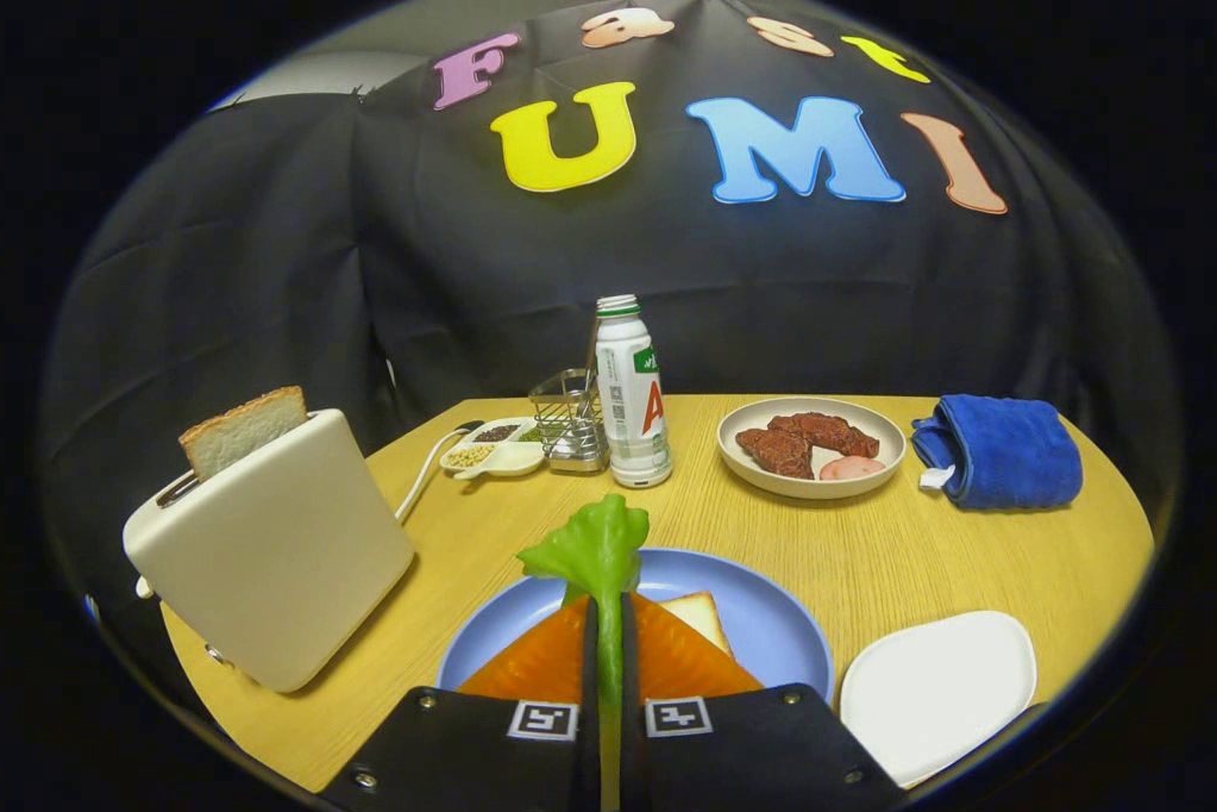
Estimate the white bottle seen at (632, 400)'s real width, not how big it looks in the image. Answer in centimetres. 5.5 cm or so.
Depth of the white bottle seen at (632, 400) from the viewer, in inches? Depth: 13.7 in.
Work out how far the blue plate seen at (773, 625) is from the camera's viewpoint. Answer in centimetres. I'd say 18.0 cm.
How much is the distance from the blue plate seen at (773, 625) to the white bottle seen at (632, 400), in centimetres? I'd say 24.2 cm.
